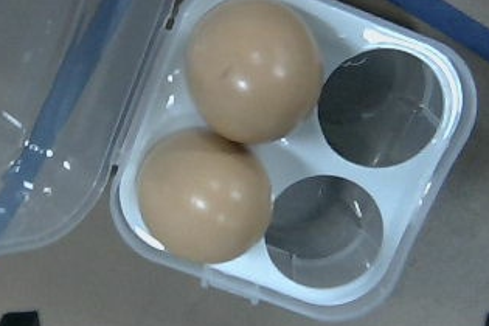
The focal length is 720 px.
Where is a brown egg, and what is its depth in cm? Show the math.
Position in the image: (204, 190)
Opposite edges: (138, 196), (270, 196)
Apparent size = 270 - 138 = 132 px
Physical size: about 4.1 cm
Depth = focal length * physical size / apparent size = 720 * 4.1 / 132 = 22.4 cm
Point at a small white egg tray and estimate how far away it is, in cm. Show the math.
Position in the image: (404, 190)
Opposite edges: (232, 291), (348, 6)
Apparent size = sqrt((348 - 232)^2 + (291 - 6)^2) = 308 px
Physical size: about 10.5 cm
Depth = focal length * physical size / apparent size = 720 * 10.5 / 308 = 24.5 cm
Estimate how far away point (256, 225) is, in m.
0.217
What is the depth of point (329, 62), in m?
0.232
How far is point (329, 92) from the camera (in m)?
0.259
